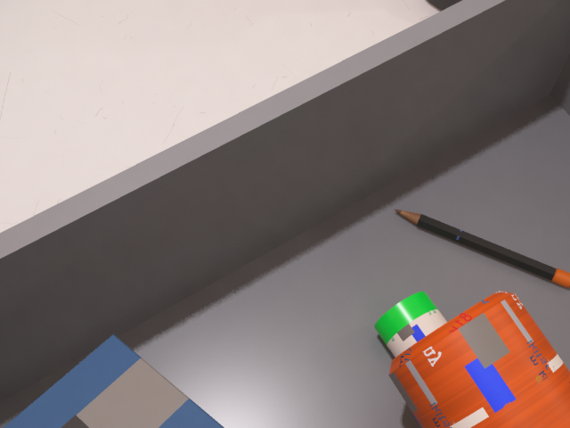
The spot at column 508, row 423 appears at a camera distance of 0.38 m.
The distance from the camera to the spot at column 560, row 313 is 0.54 m.
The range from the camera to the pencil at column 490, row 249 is 0.55 m.
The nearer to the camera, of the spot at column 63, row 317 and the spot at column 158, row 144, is the spot at column 63, row 317.
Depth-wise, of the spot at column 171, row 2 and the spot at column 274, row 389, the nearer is the spot at column 274, row 389.
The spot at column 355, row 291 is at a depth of 0.55 m.
